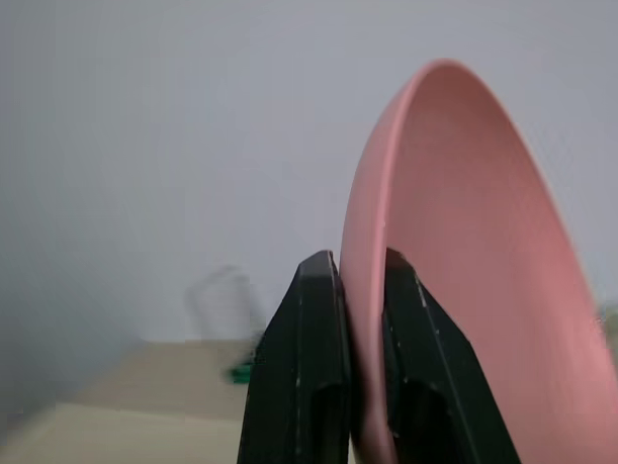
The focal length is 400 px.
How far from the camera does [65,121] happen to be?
2.602 feet

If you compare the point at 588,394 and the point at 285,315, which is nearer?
the point at 285,315

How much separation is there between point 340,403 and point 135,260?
2.782 feet

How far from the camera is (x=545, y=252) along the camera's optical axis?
0.195 meters

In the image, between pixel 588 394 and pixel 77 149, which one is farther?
pixel 77 149

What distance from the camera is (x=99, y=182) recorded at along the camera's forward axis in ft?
2.623

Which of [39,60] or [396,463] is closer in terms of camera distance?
[396,463]

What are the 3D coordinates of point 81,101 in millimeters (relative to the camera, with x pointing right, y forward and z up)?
(-445, 773, 255)

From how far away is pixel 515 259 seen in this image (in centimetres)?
19.2

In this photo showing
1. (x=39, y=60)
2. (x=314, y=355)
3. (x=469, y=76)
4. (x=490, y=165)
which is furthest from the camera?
(x=39, y=60)

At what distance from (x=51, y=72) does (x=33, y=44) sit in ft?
0.213

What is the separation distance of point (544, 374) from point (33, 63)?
3.230ft

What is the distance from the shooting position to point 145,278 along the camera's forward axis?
0.826 meters

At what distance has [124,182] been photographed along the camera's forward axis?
776 mm

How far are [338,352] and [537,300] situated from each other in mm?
171

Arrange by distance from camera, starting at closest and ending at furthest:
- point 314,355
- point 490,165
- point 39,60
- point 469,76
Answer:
point 314,355 → point 469,76 → point 490,165 → point 39,60

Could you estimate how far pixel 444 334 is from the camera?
0.064 meters

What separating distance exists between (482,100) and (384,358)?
120 mm

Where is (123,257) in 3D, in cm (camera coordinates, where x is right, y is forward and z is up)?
(-38.9, 83.2, -5.3)

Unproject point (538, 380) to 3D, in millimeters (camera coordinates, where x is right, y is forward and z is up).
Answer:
(105, 180, -68)

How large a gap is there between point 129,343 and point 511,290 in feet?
3.039

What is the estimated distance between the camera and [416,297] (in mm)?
69

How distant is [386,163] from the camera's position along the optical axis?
0.249 ft
